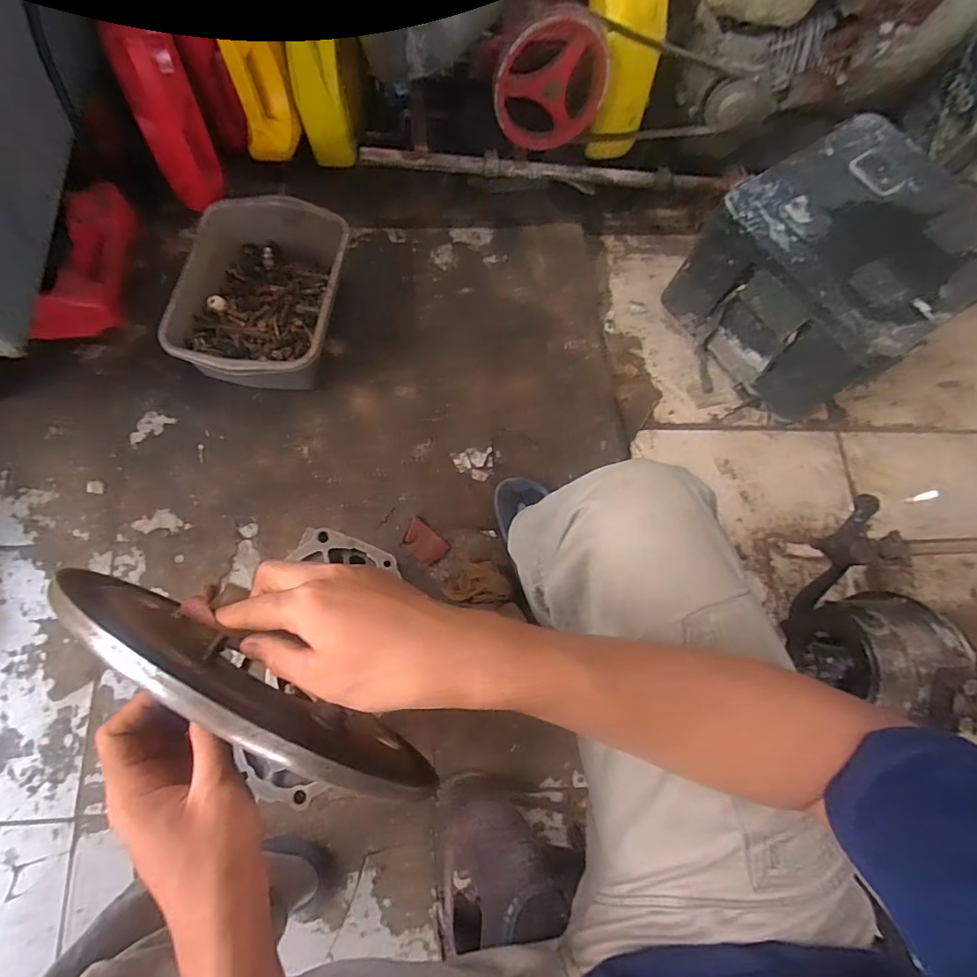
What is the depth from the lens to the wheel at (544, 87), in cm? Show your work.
Edges: (553, 6), (553, 150)
Real size across the view ≈ 24.4 cm
Size in the image = 150 - 6 = 144 px
Focal length ≈ 500 px
Distance = focal length · real size / size in the image = 500 · 24.4 / 144 = 84.7 cm
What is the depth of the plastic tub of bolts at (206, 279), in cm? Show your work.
Edges: (275, 194), (229, 383)
Real size across the view ≈ 35.2 cm
Size in the image = √((275 - 229)² + (383 - 194)²) = 195 px
Distance = focal length · real size / size in the image = 500 · 35.2 / 195 = 90.3 cm
